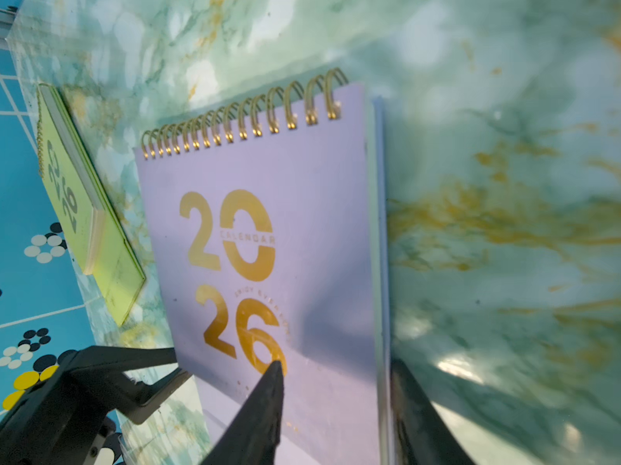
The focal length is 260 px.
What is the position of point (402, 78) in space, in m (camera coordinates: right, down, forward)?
(0.027, -0.042, 0.073)

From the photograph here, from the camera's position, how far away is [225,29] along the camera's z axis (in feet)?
0.37

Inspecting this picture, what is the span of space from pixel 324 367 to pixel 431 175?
0.08 meters

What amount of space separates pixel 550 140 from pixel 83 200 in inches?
13.69

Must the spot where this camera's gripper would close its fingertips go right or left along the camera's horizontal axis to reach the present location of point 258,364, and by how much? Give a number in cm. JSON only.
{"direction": "left", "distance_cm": 3.4}

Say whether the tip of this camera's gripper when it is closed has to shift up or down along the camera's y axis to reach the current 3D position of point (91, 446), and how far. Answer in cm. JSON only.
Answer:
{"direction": "down", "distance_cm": 9.3}

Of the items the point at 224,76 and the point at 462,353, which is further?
the point at 224,76

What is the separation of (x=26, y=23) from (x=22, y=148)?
0.22 meters

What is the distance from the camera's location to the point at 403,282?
86 mm

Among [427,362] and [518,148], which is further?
[427,362]

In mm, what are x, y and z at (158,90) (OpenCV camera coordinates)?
(-87, -77, 156)

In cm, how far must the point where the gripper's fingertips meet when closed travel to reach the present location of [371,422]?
2.5

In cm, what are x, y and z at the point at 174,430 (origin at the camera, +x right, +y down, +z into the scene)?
(-14.9, 20.6, 30.6)

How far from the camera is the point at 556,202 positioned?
2.26 inches

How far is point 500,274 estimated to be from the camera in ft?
0.22

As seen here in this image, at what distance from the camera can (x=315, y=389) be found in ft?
0.38

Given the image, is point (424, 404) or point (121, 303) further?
point (121, 303)

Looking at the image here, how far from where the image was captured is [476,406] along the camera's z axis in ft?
0.26

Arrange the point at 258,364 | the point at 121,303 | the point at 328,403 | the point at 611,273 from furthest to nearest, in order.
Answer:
the point at 121,303
the point at 258,364
the point at 328,403
the point at 611,273

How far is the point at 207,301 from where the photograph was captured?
6.08 inches

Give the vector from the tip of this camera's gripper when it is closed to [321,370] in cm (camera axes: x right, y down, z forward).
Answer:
(-0.3, 0.5, 1.3)

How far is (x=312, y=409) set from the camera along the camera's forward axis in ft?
0.39

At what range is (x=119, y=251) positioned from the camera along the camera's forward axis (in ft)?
0.88

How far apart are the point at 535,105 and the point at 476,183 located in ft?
0.07

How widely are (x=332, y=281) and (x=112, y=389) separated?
0.21 metres

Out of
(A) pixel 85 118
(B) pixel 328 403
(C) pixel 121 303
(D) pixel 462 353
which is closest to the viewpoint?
(D) pixel 462 353

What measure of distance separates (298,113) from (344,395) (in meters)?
0.10
